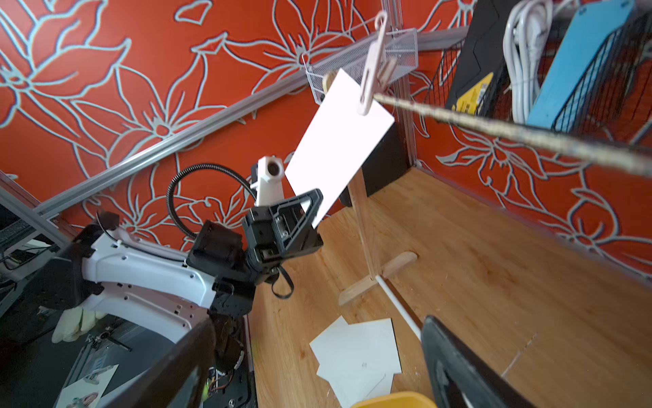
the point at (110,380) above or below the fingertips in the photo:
below
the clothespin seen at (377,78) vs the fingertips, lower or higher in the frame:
higher
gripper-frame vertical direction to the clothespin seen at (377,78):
up
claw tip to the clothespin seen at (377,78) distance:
8 in
